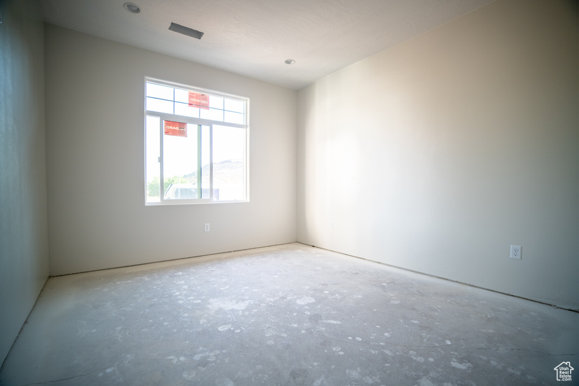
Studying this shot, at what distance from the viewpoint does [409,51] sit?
3.35m

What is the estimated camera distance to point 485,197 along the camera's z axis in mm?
2744

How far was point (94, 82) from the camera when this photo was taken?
328 cm

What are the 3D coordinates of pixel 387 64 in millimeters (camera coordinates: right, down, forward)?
(1242, -1635, 3584)

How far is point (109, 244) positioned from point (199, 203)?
1209mm

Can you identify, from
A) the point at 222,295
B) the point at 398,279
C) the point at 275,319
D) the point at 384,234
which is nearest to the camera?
the point at 275,319

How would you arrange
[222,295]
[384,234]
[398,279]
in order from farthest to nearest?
[384,234] → [398,279] → [222,295]

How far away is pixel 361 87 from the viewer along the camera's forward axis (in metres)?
3.92

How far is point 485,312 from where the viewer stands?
87.7 inches

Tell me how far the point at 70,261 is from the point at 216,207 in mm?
1808

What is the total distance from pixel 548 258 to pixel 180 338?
117 inches

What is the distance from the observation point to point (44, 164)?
9.73 ft

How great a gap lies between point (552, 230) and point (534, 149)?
2.32 feet

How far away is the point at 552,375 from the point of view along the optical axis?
147 cm

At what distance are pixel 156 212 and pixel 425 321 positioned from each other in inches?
129

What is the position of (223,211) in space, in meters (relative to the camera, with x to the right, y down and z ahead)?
(-1.00, 0.27, 4.27)

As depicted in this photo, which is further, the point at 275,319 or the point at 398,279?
the point at 398,279

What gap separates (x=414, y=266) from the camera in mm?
3334

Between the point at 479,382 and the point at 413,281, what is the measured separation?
1.61m

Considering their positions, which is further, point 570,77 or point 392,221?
point 392,221

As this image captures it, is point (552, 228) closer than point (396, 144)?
Yes

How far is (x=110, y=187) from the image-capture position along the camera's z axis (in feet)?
11.1

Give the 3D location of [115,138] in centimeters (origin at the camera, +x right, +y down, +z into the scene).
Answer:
(-211, -66, 340)
